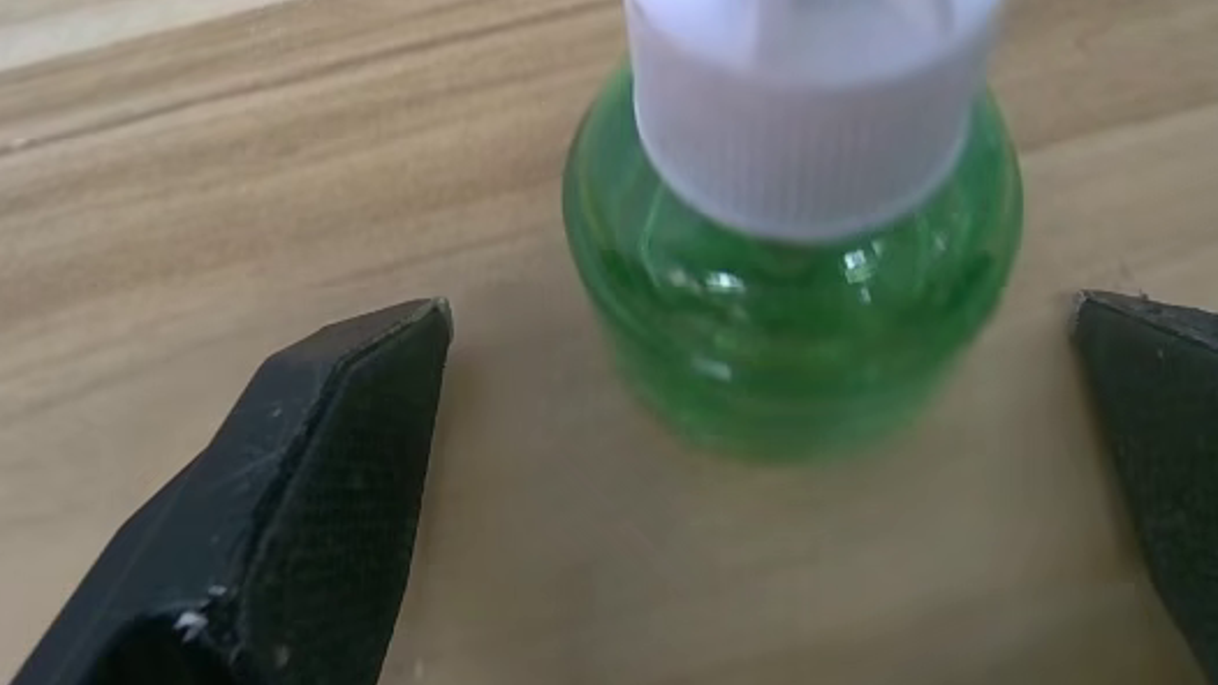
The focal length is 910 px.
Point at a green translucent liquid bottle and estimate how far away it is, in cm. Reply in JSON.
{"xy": [728, 355], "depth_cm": 8.2}
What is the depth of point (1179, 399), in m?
0.079
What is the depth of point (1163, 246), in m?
0.109
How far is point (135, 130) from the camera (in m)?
0.125
